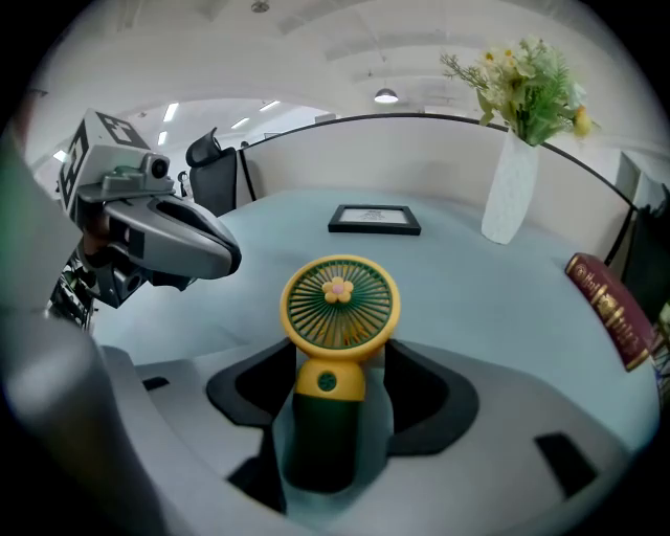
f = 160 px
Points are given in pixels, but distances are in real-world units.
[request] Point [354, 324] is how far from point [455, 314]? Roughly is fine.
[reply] I get 100 mm.
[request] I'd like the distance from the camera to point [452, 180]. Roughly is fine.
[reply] Estimated at 385 mm.
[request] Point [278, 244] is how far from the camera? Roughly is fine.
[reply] Close to 246 mm.
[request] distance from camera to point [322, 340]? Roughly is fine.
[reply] Roughly 98 mm.
